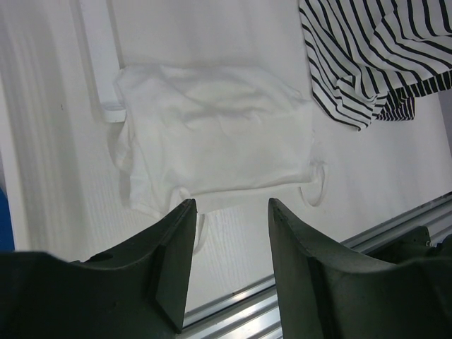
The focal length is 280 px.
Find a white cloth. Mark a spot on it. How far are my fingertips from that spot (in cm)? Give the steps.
Where the fingertips would meet: at (231, 205), depth ≈ 14.9 cm
White cloth: at (215, 135), depth ≈ 36.5 cm
Forward = object depth − fingertip depth = 36.5 − 14.9 = 21.6 cm
Right of the fingertips ≈ -1.9 cm
Down from the fingertips ≈ -6.4 cm
Total distance = √(forward² + right² + down²) = √(21.6² + (-1.9)² + (-6.4)²) = 22.6 cm
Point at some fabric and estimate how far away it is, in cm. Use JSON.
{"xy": [372, 49], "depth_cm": 43.3}
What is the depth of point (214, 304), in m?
0.363
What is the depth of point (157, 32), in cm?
35.6
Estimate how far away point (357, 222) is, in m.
0.485
